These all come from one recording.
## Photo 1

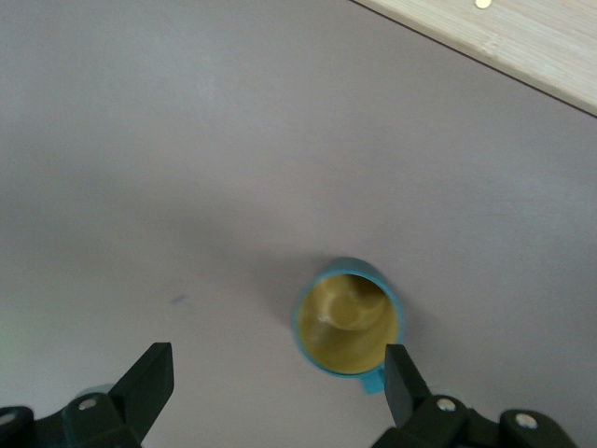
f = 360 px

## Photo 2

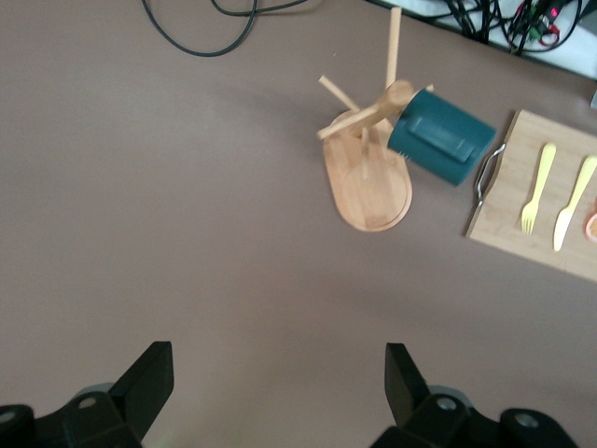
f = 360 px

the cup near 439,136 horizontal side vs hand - right
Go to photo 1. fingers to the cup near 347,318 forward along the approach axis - 7.6 inches
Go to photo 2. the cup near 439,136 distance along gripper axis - 8.5 inches
